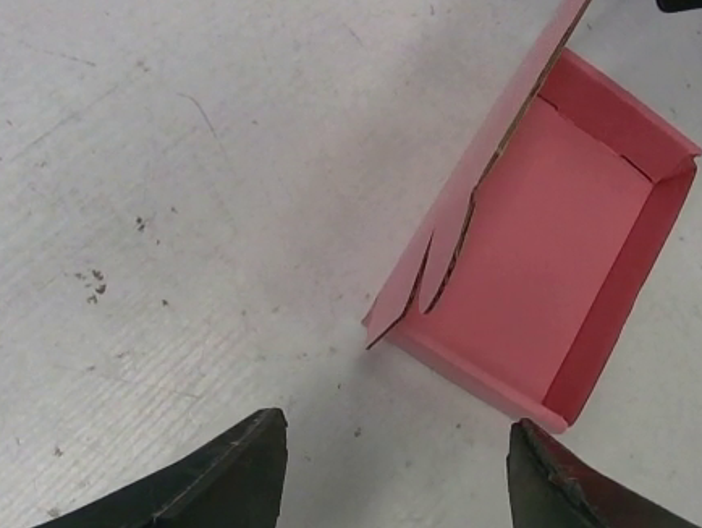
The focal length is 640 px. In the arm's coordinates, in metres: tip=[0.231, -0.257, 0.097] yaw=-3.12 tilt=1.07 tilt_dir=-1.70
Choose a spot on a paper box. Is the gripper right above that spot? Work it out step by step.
Paper box: pixel (549, 269)
Going straight down, the gripper lands at: (340, 439)
Error right in the image ≈ 0.082 m
Error up in the image ≈ 0.069 m
Image right, in the arm's axes = (cos(yaw), sin(yaw)) = (cos(-3.12), sin(-3.12)) = (-1.000, -0.022)
Image up, in the arm's axes = (-sin(yaw), cos(yaw)) = (0.022, -1.000)
Move = error right * image right + error up * image up = 0.082 * (-1.000, -0.022) + 0.069 * (0.022, -1.000) = (-0.080, -0.071) m
New position = tip + move = (0.231, -0.257) + (-0.080, -0.071) = (0.151, -0.328) m
Length of the move = sqrt((-0.080)^2 + (-0.071)^2) = 0.107 m
Lined up (within 0.02 m)? 0.107 >= 0.02, so no
